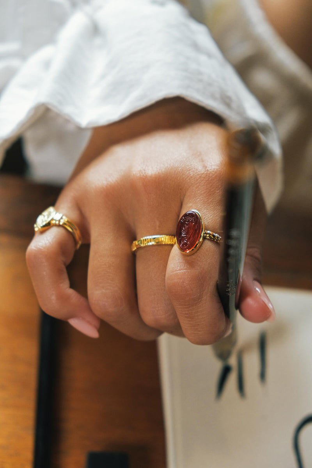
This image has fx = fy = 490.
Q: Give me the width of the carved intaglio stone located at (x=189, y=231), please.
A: Approx. 11 mm.
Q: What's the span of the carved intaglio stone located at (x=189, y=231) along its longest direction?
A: Approx. 18 mm.
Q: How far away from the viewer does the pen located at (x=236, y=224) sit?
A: Approx. 164 mm.
